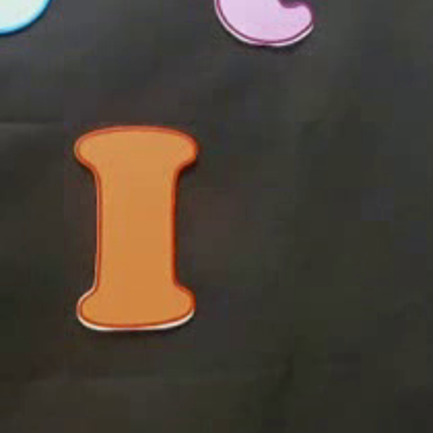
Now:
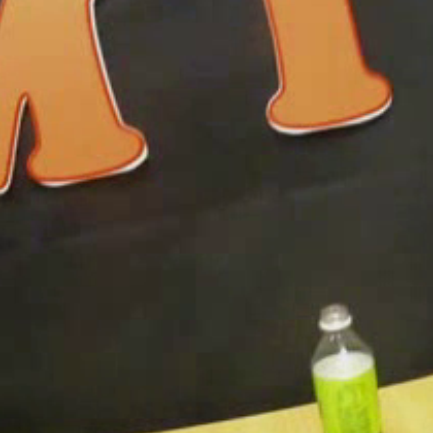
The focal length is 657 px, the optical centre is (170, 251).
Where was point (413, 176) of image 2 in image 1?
[201, 380]
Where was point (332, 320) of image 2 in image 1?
out of view
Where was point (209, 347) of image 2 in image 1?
out of view
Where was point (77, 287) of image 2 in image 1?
out of view
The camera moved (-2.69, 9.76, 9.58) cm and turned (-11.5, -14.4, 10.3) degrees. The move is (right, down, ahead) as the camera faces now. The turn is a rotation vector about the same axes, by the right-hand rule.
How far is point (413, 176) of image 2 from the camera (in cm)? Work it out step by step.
Same point in image 1: (201, 380)
Lens distortion: too large to triangulate
Estimated depth ≈ 80.8 cm
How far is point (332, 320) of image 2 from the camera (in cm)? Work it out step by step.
Same point in image 1: out of view, so can't triangulate
Estimated depth ≈ 61.6 cm
